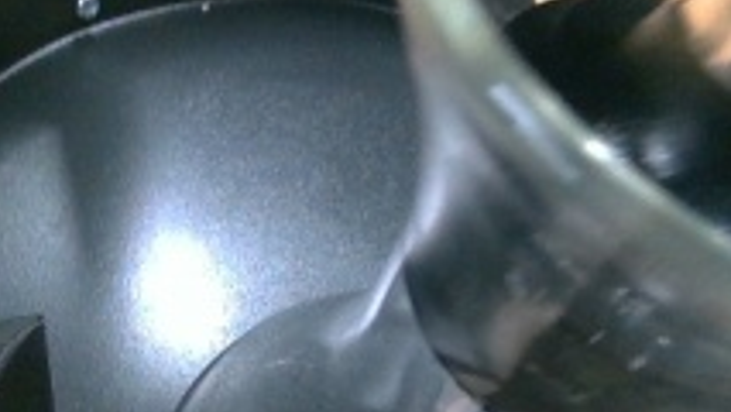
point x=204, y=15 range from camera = 10.0 in
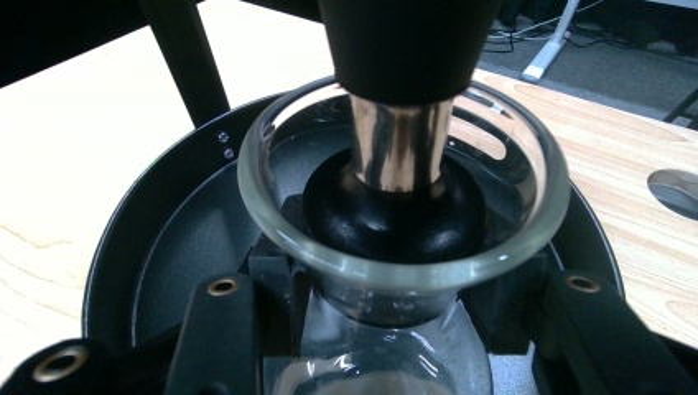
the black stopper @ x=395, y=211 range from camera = 2.8 in
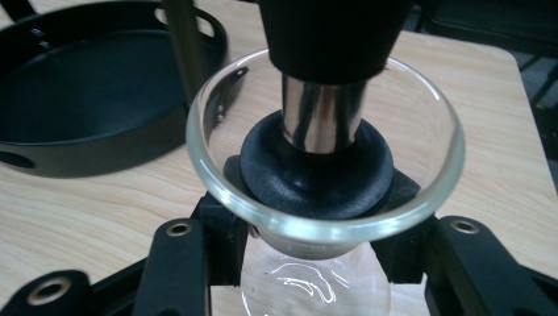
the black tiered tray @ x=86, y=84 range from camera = 12.1 in
